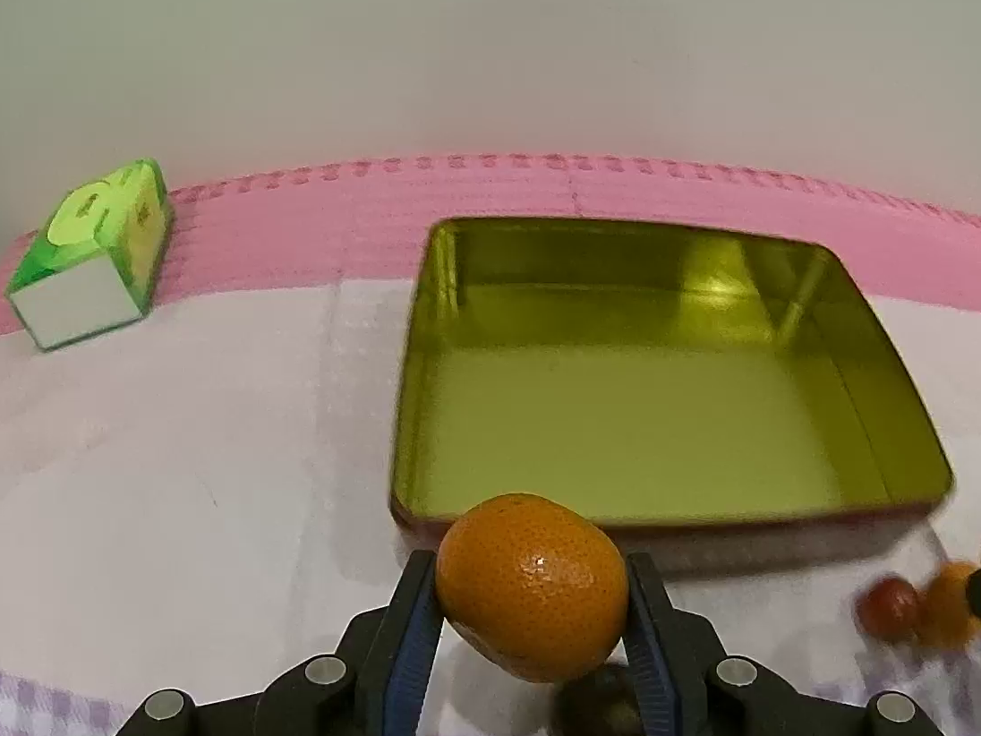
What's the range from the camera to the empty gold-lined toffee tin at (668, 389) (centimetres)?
27.1 cm
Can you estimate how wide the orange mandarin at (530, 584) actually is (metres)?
0.040 m
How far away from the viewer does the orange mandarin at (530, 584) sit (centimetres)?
9.5 cm
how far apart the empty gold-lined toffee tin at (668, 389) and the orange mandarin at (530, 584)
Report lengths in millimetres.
194 mm
